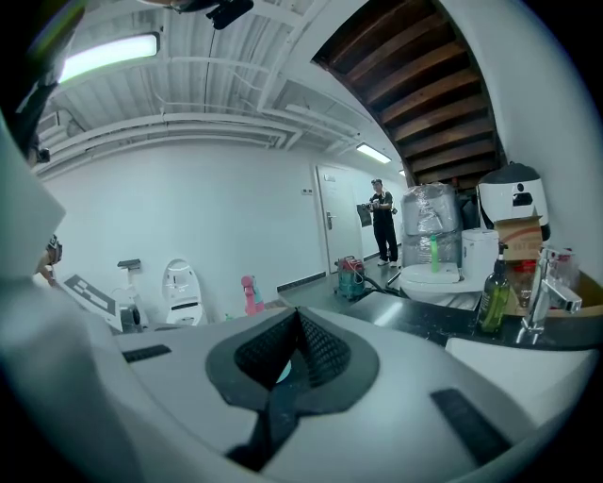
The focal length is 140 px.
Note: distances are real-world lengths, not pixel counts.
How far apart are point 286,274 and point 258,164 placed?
65.45 inches

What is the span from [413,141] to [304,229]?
6.411ft

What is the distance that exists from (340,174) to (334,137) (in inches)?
30.62

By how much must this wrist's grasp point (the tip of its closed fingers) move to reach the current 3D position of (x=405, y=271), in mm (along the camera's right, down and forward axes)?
(802, 198, 806)

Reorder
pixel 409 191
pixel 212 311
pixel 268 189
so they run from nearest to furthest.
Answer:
pixel 409 191, pixel 212 311, pixel 268 189

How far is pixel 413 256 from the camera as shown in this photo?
1083 mm

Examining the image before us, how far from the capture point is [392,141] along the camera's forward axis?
1318mm

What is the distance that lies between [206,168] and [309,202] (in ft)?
5.235

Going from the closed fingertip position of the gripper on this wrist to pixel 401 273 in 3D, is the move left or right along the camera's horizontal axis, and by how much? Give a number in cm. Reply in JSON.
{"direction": "right", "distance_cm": 77.7}

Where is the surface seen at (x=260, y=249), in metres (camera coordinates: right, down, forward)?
(-0.530, 0.158, 1.882)

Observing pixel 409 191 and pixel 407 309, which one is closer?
pixel 407 309

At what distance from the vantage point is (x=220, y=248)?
1627mm

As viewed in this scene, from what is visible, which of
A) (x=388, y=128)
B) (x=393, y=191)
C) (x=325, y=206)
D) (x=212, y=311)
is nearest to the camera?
(x=388, y=128)

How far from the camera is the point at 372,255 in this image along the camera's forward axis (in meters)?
3.083

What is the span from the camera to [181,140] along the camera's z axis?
4.462 feet

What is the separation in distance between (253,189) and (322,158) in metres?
1.526

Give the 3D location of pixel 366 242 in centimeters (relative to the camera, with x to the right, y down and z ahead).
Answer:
(149.1, 11.3, 298.3)

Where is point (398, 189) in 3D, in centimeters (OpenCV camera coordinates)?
(328.2, -162.4, 407.1)

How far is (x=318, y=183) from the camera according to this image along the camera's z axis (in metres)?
2.426

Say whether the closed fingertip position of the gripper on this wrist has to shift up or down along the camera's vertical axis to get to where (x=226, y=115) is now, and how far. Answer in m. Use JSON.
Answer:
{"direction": "up", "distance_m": 1.429}

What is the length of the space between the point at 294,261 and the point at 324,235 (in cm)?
70.9

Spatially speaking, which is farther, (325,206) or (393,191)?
(393,191)

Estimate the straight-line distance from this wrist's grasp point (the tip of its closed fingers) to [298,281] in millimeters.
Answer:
2116

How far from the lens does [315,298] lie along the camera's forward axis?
1.669m

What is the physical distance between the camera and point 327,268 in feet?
7.910

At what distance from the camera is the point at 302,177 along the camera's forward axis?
2271mm
